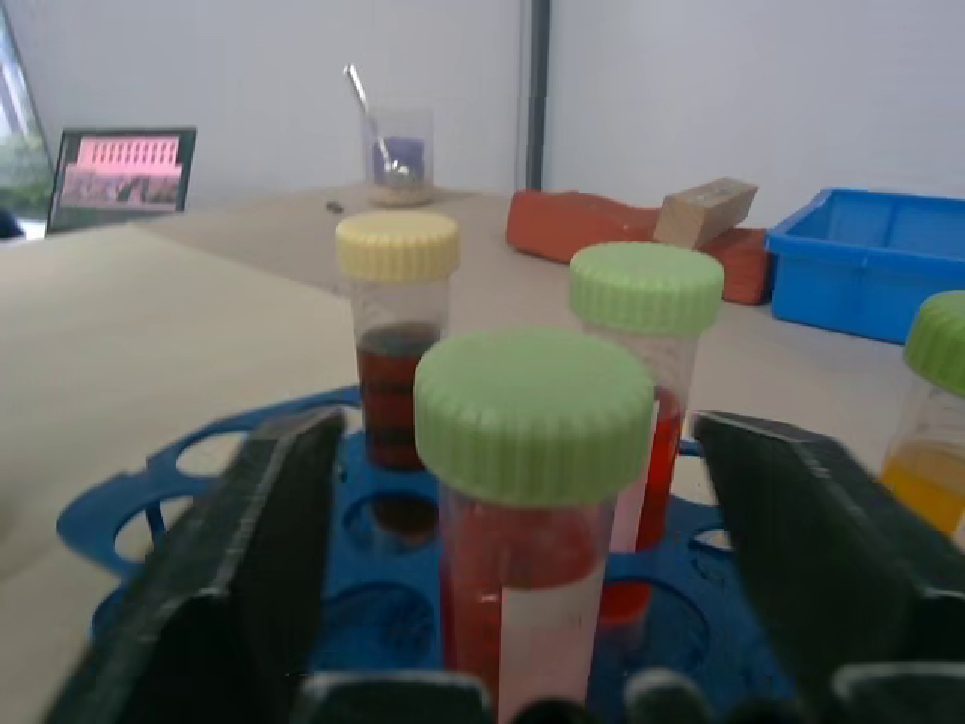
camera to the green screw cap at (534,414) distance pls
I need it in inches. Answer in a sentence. Measured from the camera, the green screw cap at (534,414) is 3.1in away.
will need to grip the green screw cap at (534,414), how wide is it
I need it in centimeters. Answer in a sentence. The green screw cap at (534,414) measures 3.3cm across.
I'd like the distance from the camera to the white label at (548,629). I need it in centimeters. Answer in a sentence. From the lens, the white label at (548,629) is about 9.6cm away.
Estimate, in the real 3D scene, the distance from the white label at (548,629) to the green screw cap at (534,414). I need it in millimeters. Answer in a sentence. The green screw cap at (534,414) lies at a distance from the white label at (548,629) of about 41mm.
